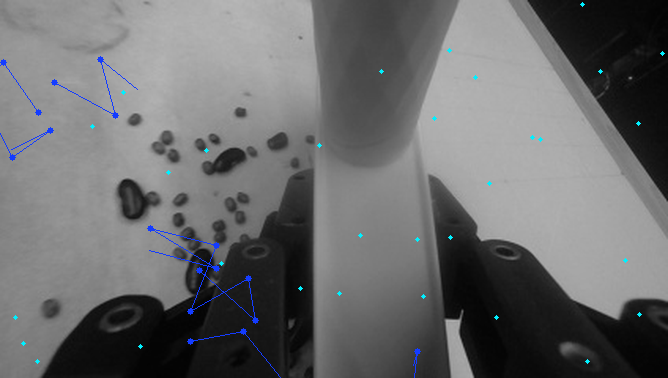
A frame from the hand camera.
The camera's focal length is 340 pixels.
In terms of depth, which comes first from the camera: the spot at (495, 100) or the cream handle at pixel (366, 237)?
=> the cream handle at pixel (366, 237)
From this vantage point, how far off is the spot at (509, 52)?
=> approximately 32.0 centimeters
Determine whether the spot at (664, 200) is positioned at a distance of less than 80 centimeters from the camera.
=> yes
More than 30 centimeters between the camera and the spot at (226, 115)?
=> no
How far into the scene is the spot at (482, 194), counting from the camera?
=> approximately 20.9 centimeters
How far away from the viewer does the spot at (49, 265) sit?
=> approximately 11.0 centimeters
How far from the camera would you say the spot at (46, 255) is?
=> approximately 11.1 centimeters
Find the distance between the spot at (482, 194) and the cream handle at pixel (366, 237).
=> approximately 15.4 centimeters
